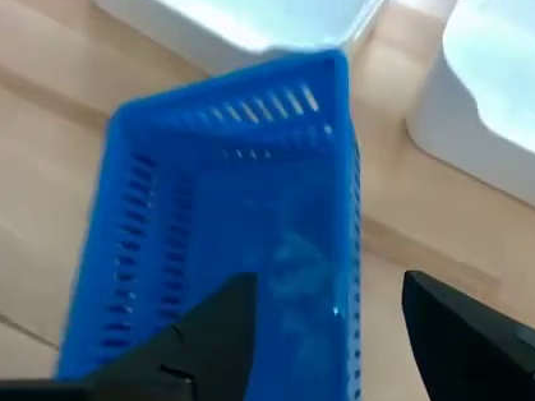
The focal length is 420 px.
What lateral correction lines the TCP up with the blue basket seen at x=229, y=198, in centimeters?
4.6cm to the left.

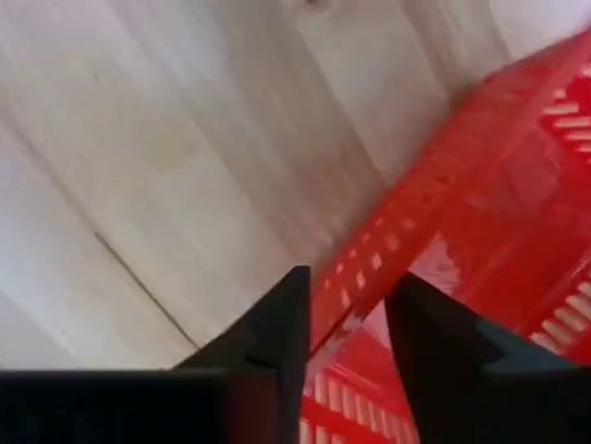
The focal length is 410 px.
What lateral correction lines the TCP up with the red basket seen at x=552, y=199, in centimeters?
7.3cm to the right.

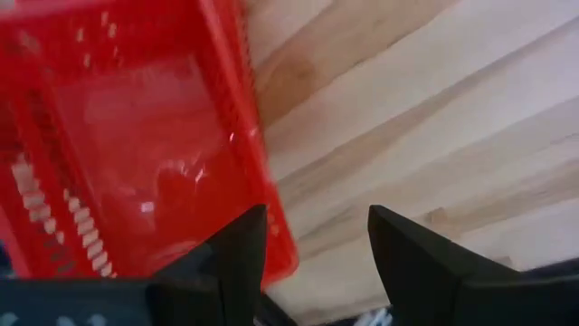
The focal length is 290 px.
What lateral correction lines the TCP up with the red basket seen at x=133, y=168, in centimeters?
13.8cm to the left.

